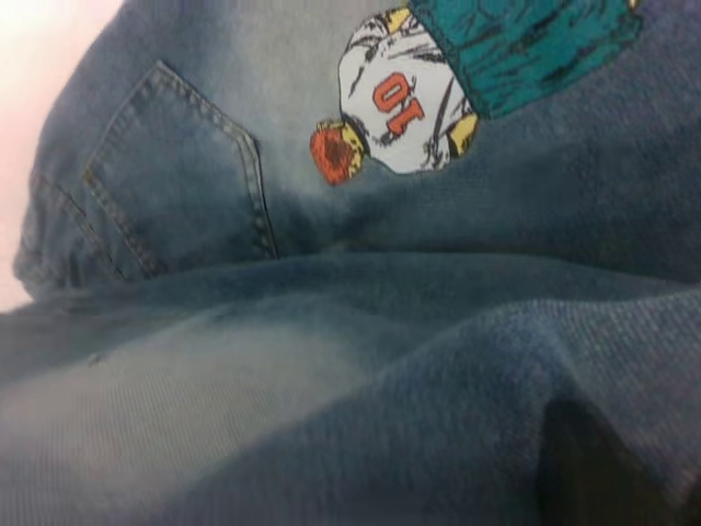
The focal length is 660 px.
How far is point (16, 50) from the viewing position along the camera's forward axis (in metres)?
0.405

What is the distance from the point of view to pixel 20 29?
1.290 ft

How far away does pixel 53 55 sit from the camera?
0.383 meters
